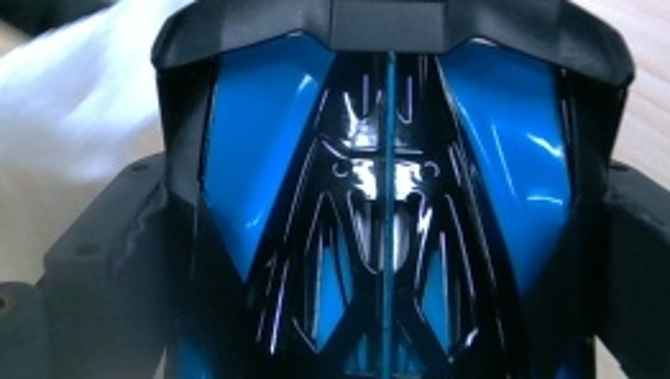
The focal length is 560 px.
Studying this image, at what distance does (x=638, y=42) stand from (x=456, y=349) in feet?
0.71

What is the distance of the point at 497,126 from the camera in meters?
0.07

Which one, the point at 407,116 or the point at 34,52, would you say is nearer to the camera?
the point at 407,116

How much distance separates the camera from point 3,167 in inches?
9.88

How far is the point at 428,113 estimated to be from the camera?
0.08 m

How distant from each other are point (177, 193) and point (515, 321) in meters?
0.05

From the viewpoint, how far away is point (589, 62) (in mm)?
75

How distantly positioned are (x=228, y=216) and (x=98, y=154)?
0.07 meters

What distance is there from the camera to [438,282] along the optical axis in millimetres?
77

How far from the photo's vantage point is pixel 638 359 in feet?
0.25

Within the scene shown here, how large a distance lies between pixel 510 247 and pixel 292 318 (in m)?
0.03

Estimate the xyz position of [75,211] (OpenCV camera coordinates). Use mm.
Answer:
(-107, 9, 227)

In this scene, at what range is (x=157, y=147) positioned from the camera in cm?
24.2

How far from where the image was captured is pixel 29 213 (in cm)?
23.1

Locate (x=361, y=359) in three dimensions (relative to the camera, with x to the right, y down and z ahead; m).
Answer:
(0.004, 0.023, 0.076)

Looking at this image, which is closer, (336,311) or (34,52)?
(336,311)

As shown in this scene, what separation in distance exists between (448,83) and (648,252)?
3.3cm

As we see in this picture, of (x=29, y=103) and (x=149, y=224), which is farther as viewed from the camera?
(x=29, y=103)

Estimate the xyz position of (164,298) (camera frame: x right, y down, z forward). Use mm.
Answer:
(-24, 15, 79)

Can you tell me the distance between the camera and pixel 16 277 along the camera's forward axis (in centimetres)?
21.3
